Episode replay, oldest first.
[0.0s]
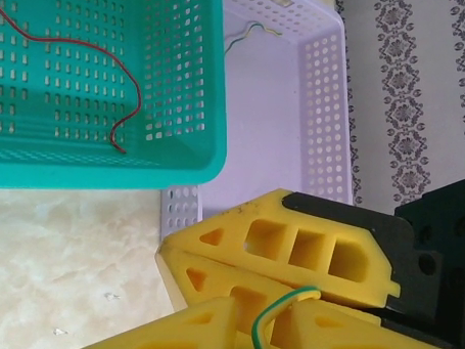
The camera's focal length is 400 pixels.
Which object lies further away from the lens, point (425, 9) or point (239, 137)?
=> Of the pair point (425, 9) and point (239, 137), the one farther out is point (425, 9).
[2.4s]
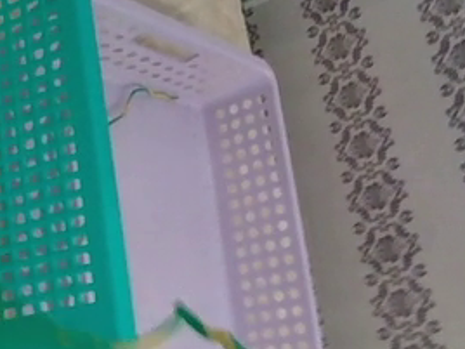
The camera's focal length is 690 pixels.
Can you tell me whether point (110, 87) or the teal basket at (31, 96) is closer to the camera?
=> Measured from the camera, the closer of point (110, 87) and the teal basket at (31, 96) is the teal basket at (31, 96).
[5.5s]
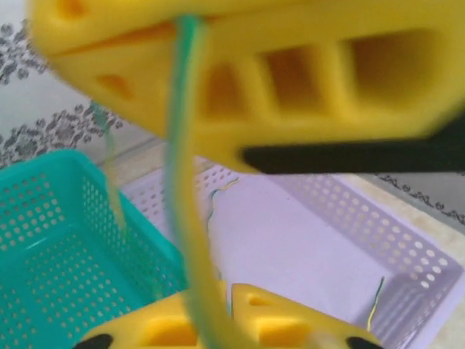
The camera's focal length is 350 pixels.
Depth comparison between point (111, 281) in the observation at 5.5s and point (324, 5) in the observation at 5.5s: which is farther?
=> Comparing how far point (111, 281) in the observation at 5.5s and point (324, 5) in the observation at 5.5s are from the camera, the farther is point (111, 281) in the observation at 5.5s.
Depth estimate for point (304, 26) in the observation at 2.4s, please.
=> Measured from the camera, point (304, 26) in the observation at 2.4s is 82.7 centimeters away.
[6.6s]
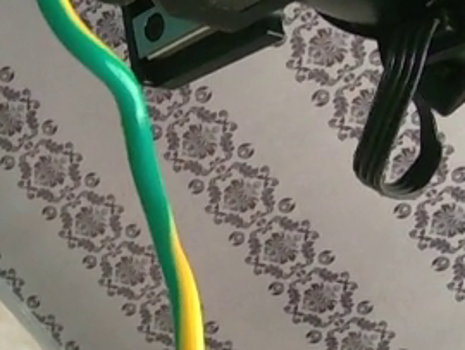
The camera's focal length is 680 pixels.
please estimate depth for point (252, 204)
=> Point (252, 204) lies at roughly 59.8 centimeters from the camera.
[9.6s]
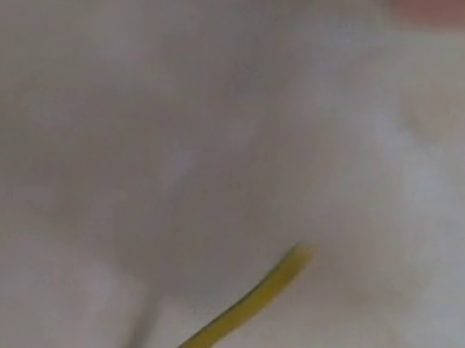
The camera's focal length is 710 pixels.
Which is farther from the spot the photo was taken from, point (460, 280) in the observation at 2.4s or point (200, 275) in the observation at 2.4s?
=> Of the two, point (460, 280) in the observation at 2.4s and point (200, 275) in the observation at 2.4s, the farther is point (460, 280) in the observation at 2.4s.
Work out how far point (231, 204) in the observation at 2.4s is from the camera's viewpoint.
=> Point (231, 204) in the observation at 2.4s lies at roughly 63.4 centimeters from the camera.
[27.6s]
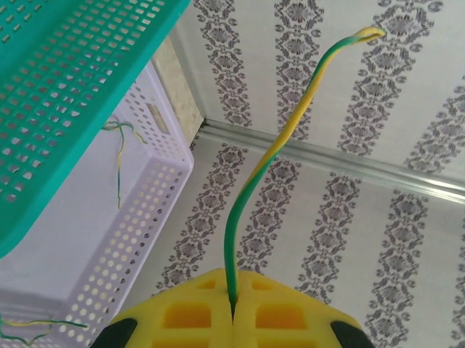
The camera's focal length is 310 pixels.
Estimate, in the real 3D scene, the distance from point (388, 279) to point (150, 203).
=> Taking depth into account, point (388, 279) and point (150, 203) are 46.0 centimeters apart.
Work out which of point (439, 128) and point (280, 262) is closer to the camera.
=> Out of point (439, 128) and point (280, 262), closest to the camera is point (439, 128).
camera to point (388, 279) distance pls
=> The distance between the lens and point (388, 279) is 58.7 centimeters.
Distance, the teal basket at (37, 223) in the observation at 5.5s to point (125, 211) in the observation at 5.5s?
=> The real-world distance between the teal basket at (37, 223) in the observation at 5.5s and point (125, 211) in the observation at 5.5s is approximately 15.9 centimeters.
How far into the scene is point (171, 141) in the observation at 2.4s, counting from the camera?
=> Point (171, 141) in the observation at 2.4s sits 60.4 centimeters from the camera.
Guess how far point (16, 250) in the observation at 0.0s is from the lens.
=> The camera sees point (16, 250) in the observation at 0.0s at a depth of 34.6 centimeters.
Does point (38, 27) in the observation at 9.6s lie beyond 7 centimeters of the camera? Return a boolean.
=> true
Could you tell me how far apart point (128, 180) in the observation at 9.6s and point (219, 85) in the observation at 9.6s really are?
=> The actual distance between point (128, 180) in the observation at 9.6s and point (219, 85) in the observation at 9.6s is close to 2.0 centimeters.
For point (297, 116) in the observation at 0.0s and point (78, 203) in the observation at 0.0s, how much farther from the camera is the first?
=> The extra depth of point (297, 116) in the observation at 0.0s over point (78, 203) in the observation at 0.0s is 22.1 centimeters.
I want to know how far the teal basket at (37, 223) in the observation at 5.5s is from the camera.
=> From where the picture was taken, the teal basket at (37, 223) in the observation at 5.5s is about 44.7 centimeters away.
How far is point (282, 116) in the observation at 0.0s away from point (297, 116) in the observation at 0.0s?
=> As the crow flies, point (282, 116) in the observation at 0.0s to point (297, 116) in the observation at 0.0s is 3.5 centimeters.
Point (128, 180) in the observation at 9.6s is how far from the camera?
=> Relative to the camera, point (128, 180) in the observation at 9.6s sits at a depth of 10.7 centimeters.
